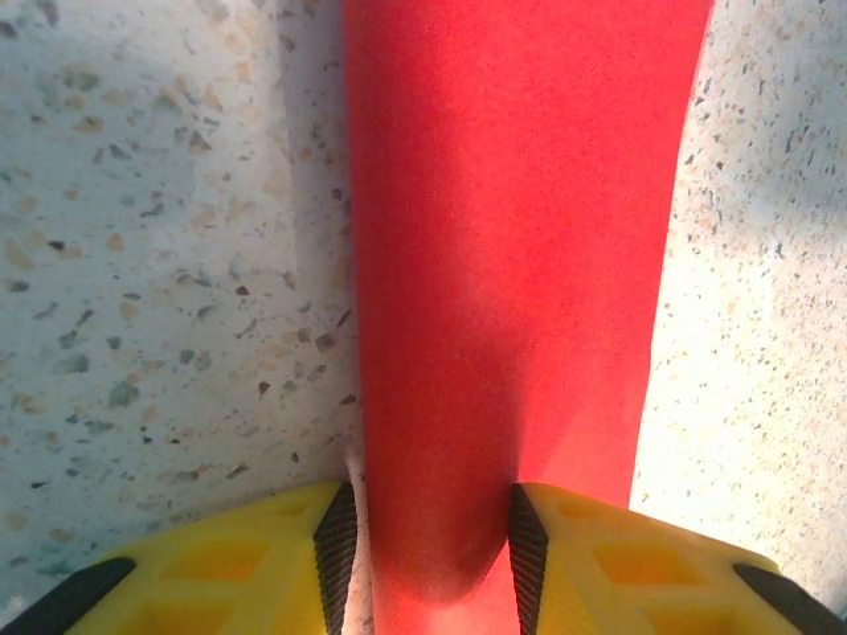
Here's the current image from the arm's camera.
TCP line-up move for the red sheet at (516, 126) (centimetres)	right by 1.1, up by 6.4
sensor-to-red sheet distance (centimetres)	7.0
